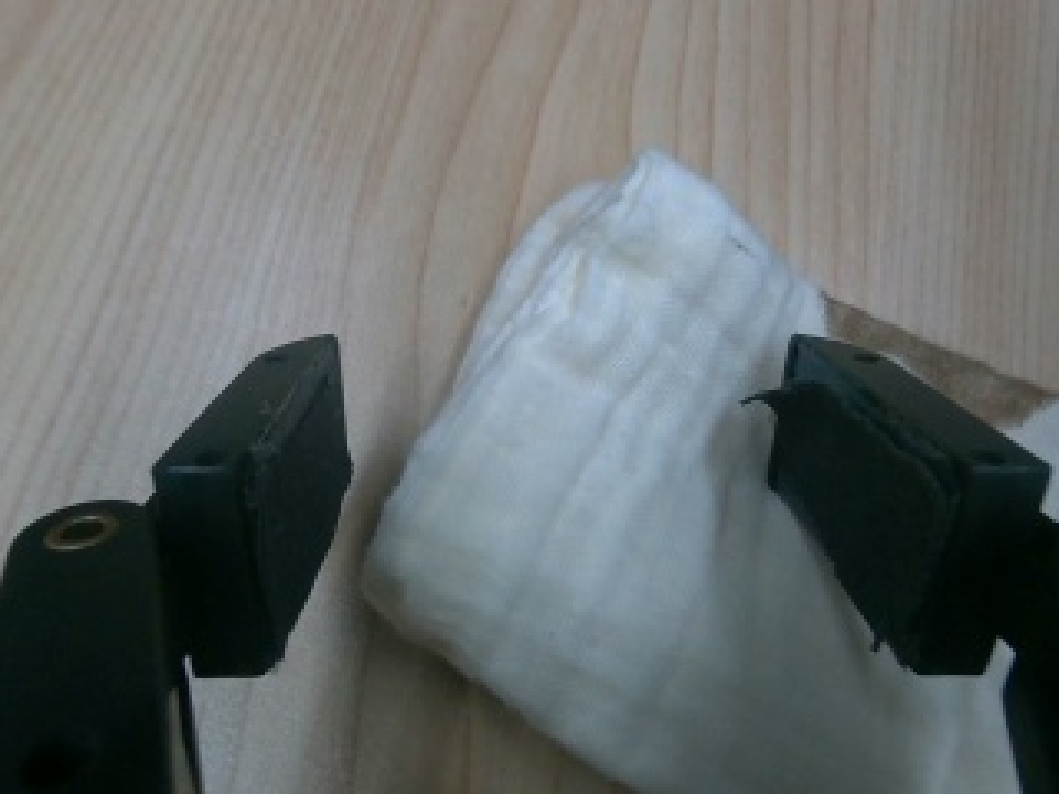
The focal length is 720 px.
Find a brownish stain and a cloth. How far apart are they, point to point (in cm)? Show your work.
Brownish stain: pixel (991, 392), depth ≈ 11.2 cm
Cloth: pixel (594, 560), depth ≈ 10.5 cm
Difference across the image ≈ 6.8 cm
Depth difference = 11.2 - 10.5 = 0.7 cm
Total distance = sqrt(difference across the image^2 + depth difference^2) = sqrt(6.8^2 + 0.7^2) = 6.8 cm
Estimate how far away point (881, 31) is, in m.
0.143
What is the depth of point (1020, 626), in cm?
6.4
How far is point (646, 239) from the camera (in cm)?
12.4
